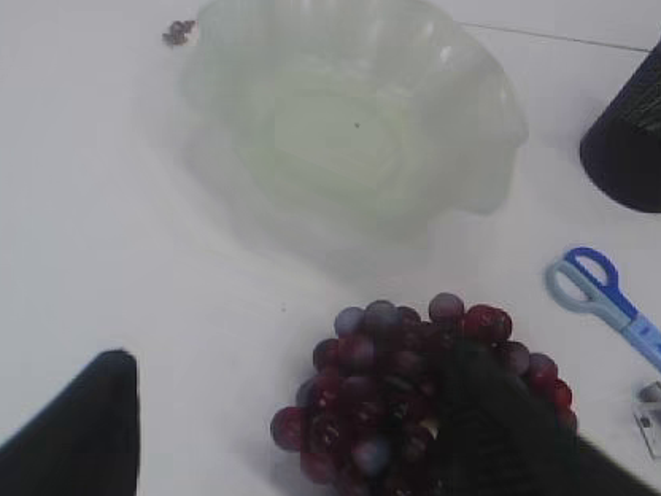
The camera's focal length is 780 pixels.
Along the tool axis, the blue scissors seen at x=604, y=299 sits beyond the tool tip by 316 mm.
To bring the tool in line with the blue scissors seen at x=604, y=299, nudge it right.
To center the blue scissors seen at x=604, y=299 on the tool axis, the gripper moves 192 mm to the right and 152 mm down.
